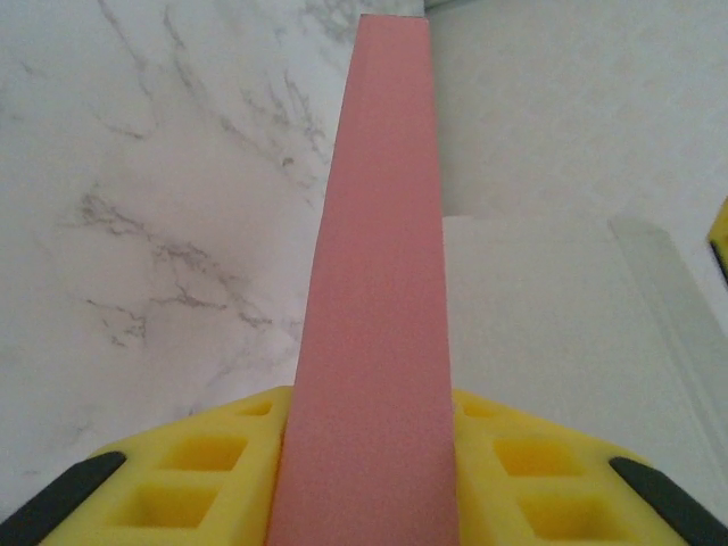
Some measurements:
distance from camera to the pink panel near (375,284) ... 8.5 cm
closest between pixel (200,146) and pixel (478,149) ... pixel (200,146)
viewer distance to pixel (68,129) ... 16.0 cm
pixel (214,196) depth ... 22.7 cm
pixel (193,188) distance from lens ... 21.5 cm
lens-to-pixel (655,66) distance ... 61.1 cm
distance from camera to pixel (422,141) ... 11.4 cm
